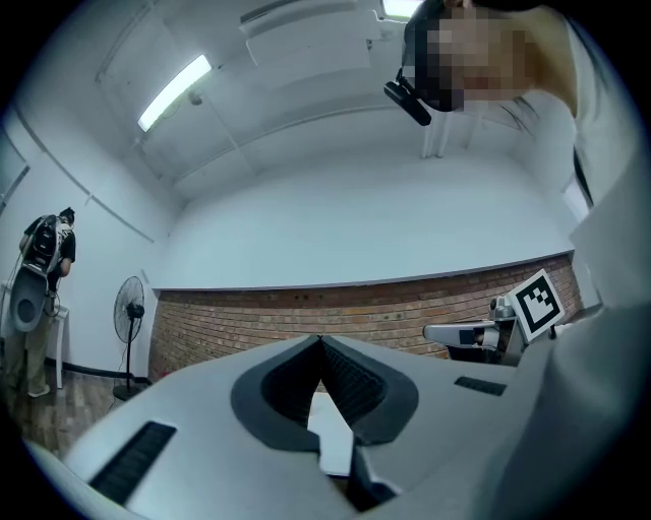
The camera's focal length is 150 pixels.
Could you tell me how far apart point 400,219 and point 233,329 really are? The distance from point 400,219 to point 233,329 is 1.72 metres.
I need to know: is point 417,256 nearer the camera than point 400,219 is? yes
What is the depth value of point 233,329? Looking through the camera, point 233,329 is about 1.19 metres away.
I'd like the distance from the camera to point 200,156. In camera coordinates, point 200,156 has a depth of 1.75 metres.
